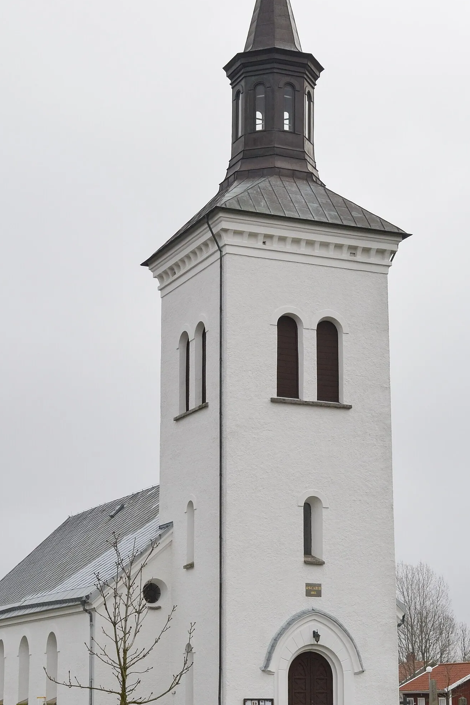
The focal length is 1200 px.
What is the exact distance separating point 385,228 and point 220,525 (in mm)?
8810

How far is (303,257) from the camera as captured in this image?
3009cm

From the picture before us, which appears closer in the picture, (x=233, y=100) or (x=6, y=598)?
(x=233, y=100)

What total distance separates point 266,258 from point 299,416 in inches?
158

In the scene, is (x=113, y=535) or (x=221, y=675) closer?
(x=221, y=675)

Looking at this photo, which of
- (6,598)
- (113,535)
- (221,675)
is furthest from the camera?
(6,598)

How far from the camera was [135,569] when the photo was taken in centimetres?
3034

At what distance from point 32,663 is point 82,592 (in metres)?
5.82

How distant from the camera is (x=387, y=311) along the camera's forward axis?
30765 mm

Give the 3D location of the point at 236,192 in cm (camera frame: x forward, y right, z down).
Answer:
(3058, 4, -408)

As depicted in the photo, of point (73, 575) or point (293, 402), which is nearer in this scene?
point (293, 402)

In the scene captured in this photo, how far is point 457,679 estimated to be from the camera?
5920 cm

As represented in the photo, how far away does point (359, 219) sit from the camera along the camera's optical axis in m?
30.6

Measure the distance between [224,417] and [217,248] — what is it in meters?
4.31

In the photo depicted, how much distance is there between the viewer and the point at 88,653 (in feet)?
100

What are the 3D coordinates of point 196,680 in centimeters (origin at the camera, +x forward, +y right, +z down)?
(2844, -93, 783)

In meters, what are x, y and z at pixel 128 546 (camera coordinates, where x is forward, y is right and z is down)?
(33.17, -2.96, 5.40)

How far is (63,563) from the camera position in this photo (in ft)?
132

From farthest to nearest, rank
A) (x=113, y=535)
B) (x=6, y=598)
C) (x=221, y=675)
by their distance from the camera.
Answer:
(x=6, y=598) > (x=113, y=535) > (x=221, y=675)

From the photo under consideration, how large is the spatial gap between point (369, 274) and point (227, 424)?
575cm

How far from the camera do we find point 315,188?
31.4 m

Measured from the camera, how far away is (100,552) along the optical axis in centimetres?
3637

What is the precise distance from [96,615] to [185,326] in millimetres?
7833
